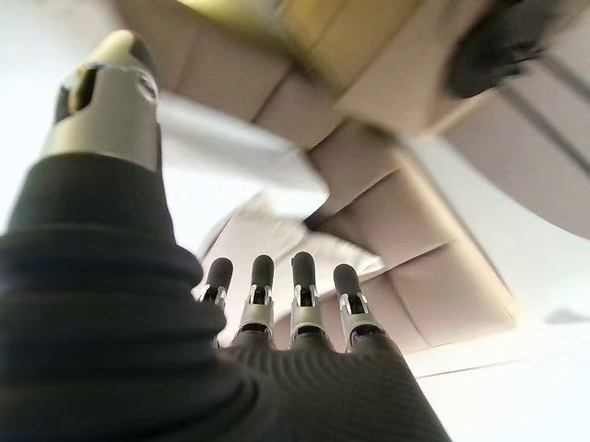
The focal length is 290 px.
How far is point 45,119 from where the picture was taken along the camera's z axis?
1.316 ft

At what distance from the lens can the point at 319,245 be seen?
0.724 meters

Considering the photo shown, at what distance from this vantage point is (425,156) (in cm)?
74.1

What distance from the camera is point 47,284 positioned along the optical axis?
4.6 cm

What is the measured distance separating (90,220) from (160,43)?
55.3 cm

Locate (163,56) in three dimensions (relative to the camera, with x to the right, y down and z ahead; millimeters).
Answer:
(-194, -258, 516)

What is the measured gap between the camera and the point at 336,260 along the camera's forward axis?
2.378ft

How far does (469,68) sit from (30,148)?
685 mm

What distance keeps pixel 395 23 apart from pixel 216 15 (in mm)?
291

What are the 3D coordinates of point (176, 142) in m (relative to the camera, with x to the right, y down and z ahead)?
(-0.173, -0.110, 0.513)

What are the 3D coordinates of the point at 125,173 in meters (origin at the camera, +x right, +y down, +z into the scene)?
(-0.029, -0.006, 0.058)

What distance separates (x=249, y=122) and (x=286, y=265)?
36.1cm

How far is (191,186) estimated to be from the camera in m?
0.553

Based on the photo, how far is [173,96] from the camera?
1.849ft

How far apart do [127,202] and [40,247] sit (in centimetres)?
1.5

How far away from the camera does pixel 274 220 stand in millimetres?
705

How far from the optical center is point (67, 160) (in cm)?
5.4
